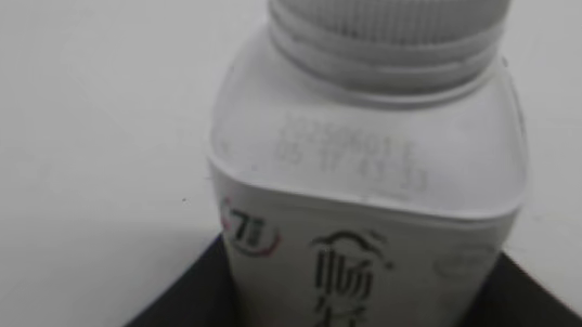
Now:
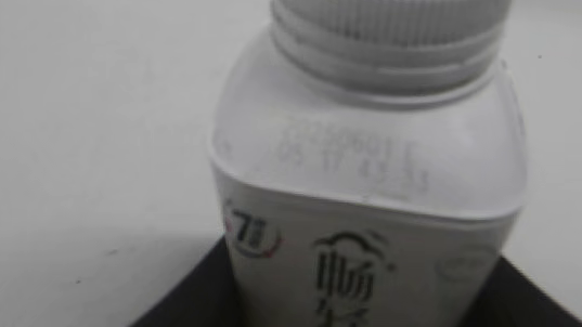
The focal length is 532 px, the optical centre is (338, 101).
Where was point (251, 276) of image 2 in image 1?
on the gripper
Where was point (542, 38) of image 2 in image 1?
[574, 9]
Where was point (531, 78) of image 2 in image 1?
[564, 43]
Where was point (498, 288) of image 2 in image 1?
on the gripper
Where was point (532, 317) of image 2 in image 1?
on the gripper
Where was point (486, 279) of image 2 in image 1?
on the gripper
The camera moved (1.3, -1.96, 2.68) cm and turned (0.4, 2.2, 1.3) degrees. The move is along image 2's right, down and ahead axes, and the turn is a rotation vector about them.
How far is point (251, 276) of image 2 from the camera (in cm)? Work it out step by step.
Match in image 1: it moves with the camera, so can't triangulate
Depth ~ 8.9 cm
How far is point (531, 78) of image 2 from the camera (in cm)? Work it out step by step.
Match in image 1: (564, 43)
Lens distortion: small
Without the rotation = (564, 43) rotated by (-0.4, -2.2, -1.3) degrees = (539, 43)
Shift in y = 43 - 78 = -35 px
Pixels from centre = 43 - 101 = -58 px
Depth = (focal length * move down - pixels from centre * move ahead) / shift = (532 * (-1.96) - (-58) * 2.68) / (-35) = (-1042.72 - (-155.44)) / (-35) = -887.28 / (-35) = 25.4 cm
